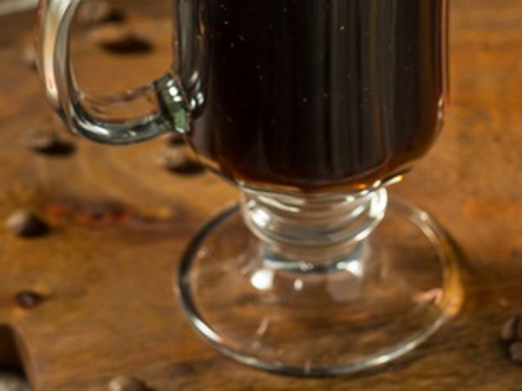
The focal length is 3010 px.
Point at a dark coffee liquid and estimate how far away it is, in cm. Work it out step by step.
Location: (314, 48)
Edge pixels: (179, 51), (445, 48)
Apparent size = √((445 - 179)² + (51 - 48)²) = 266 px
Physical size ≈ 6.1 cm
Depth = focal length × physical size / apparent size = 3010 × 6.1 / 266 = 69.0 cm
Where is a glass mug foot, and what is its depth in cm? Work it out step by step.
Location: (322, 294)
Edge pixels: (181, 300), (460, 283)
Apparent size = √((460 - 181)² + (300 - 283)²) = 280 px
Physical size ≈ 7.0 cm
Depth = focal length × physical size / apparent size = 3010 × 7.0 / 280 = 75.2 cm
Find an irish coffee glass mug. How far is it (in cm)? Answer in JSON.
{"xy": [295, 16], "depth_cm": 67.8}
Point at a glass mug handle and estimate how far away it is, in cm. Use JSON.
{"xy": [58, 39], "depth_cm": 70.0}
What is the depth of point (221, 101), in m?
0.705
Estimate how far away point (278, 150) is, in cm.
70.5
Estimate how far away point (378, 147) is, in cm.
70.9
